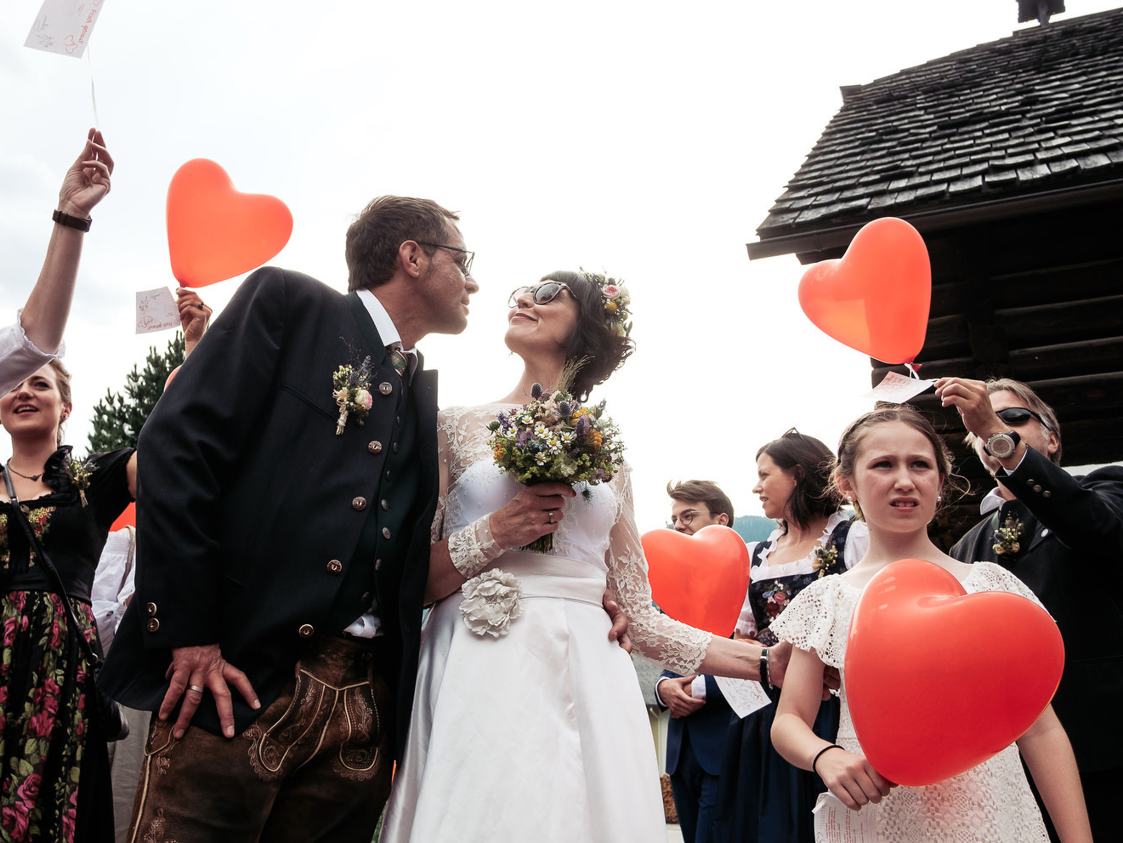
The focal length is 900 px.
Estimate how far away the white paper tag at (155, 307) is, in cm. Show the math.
Edges: (158, 288), (158, 331)
Physical size: about 16.4 cm
Size in the image = 331 - 288 = 43 px
Distance = focal length * physical size / size in the image = 900 * 16.4 / 43 = 343.3 cm
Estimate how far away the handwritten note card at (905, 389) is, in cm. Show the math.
Edges: (863, 396), (937, 378)
Physical size: about 24.8 cm
Size in the image = sqrt((937 - 863)^2 + (396 - 378)^2) = 76 px
Distance = focal length * physical size / size in the image = 900 * 24.8 / 76 = 293.7 cm
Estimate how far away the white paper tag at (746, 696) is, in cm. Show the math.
Edges: (716, 675), (743, 718)
Physical size: about 18.0 cm
Size in the image = sqrt((743 - 716)^2 + (718 - 675)^2) = 51 px
Distance = focal length * physical size / size in the image = 900 * 18.0 / 51 = 317.6 cm
